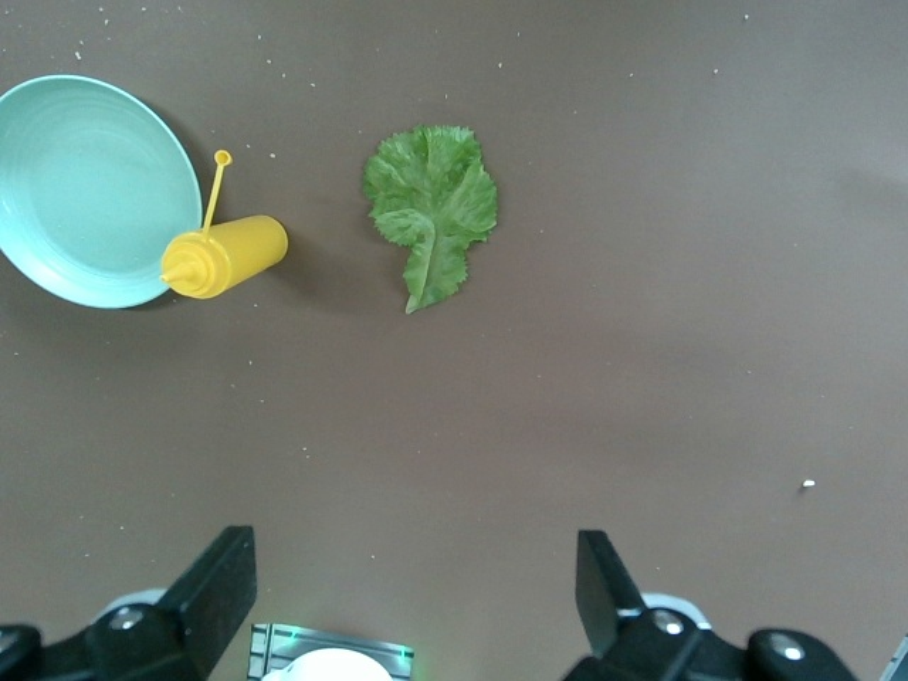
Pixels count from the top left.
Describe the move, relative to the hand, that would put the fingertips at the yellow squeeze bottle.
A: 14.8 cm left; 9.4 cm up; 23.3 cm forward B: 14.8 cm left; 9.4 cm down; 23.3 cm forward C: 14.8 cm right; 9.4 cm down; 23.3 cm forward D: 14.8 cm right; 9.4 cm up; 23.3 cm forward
A
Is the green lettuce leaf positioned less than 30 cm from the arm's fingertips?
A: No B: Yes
A
